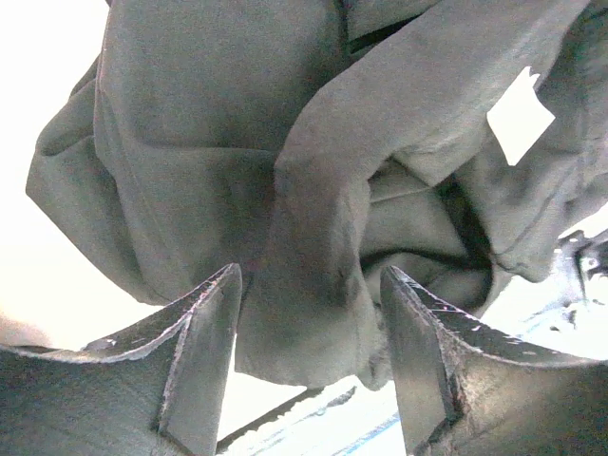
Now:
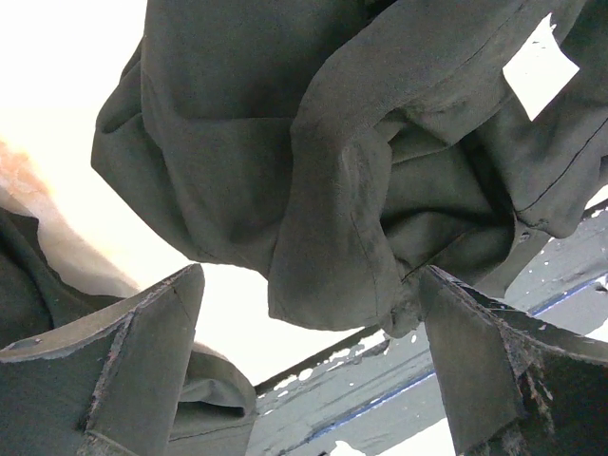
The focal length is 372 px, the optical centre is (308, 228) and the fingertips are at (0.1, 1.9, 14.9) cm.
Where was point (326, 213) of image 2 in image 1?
[314, 257]
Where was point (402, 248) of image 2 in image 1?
[377, 291]
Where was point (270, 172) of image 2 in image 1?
[241, 209]
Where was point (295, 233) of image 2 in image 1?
[273, 278]
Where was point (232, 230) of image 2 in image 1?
[194, 272]
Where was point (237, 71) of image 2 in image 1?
[207, 97]
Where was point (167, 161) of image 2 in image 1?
[121, 190]
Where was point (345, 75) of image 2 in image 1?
[341, 110]
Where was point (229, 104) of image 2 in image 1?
[197, 131]
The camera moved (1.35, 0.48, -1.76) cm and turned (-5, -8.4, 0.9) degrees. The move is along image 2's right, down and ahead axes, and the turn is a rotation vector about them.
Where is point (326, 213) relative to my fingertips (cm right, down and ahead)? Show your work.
In image 1: (314, 257)
Lens distortion: small
Without the rotation = (314, 257) rotated by (5, 8.4, -0.9) degrees = (369, 224)
Shift in x = 369 - 326 = 43 px
Pixels from centre = 369 - 308 = 61 px
Depth = (focal length * move right - pixels from centre * move ahead) / shift = (372 * 1.35 - 61 * (-1.76)) / 43 = (502.2 - (-107.36)) / 43 = 609.56 / 43 = 14.2 cm
Right of the camera = (x - centre x) * depth / focal length = (326 - 308) * 14.2 / 372 = 0.7 cm
Down from the camera = (y - centre y) * depth / focal length = (213 - 228) * 14.2 / 372 = -0.6 cm
From the fingertips = (right, down, depth) - fingertips = (0.7, -0.6, 14.2) - (0.1, 1.9, 14.9) = (0.6, -2.5, -0.7) cm
Is that point where the fingertips would close? no
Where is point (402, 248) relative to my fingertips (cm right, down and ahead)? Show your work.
In image 1: (377, 291)
Lens distortion: small
Without the rotation = (377, 291) rotated by (5, 8.4, -0.9) degrees = (435, 258)
Shift in x = 435 - 402 = 33 px
Pixels from centre = 435 - 308 = 127 px
Depth = (focal length * move right - pixels from centre * move ahead) / shift = (372 * 1.35 - 127 * (-1.76)) / 33 = (502.2 - (-223.52)) / 33 = 725.72 / 33 = 22.0 cm
Right of the camera = (x - centre x) * depth / focal length = (402 - 308) * 22.0 / 372 = 5.6 cm
Down from the camera = (y - centre y) * depth / focal length = (248 - 228) * 22.0 / 372 = 1.2 cm
From the fingertips = (right, down, depth) - fingertips = (5.6, 1.2, 22.0) - (0.1, 1.9, 14.9) = (5.5, -0.7, 7.1) cm
Is that point where the fingertips would close? no
